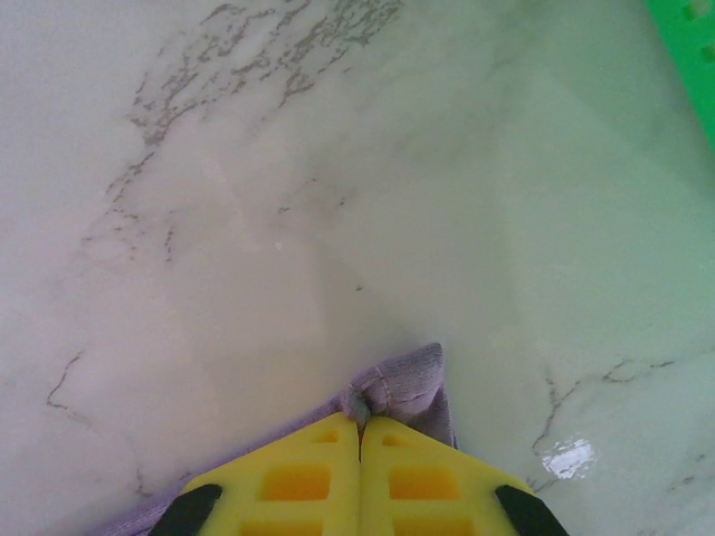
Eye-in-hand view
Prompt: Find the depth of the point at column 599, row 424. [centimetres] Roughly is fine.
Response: 10

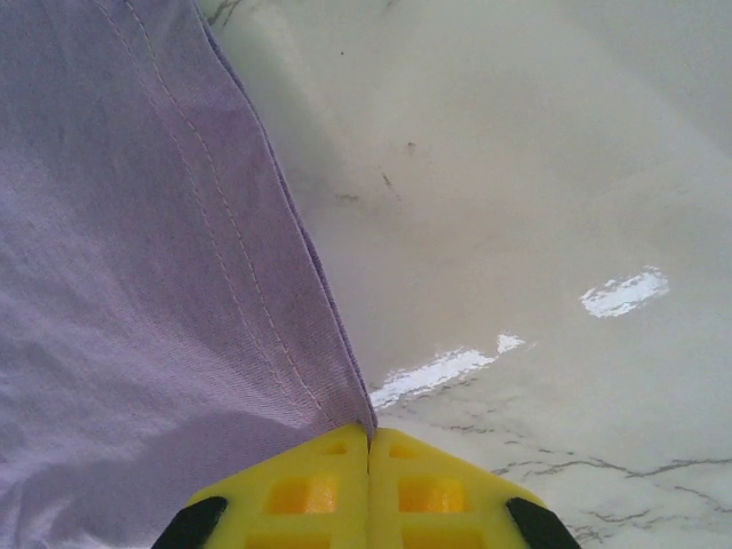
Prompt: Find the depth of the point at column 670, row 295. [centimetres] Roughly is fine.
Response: 10

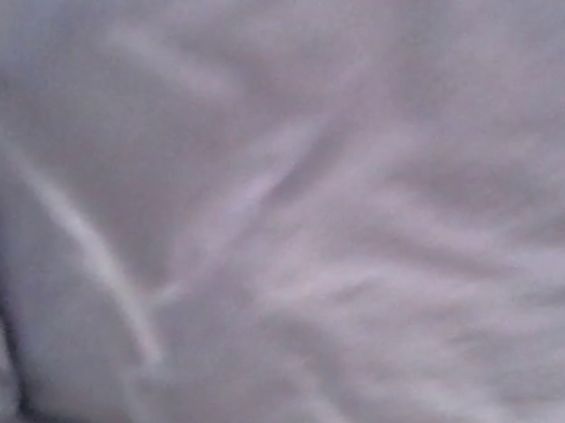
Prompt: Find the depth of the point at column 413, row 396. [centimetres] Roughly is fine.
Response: 20

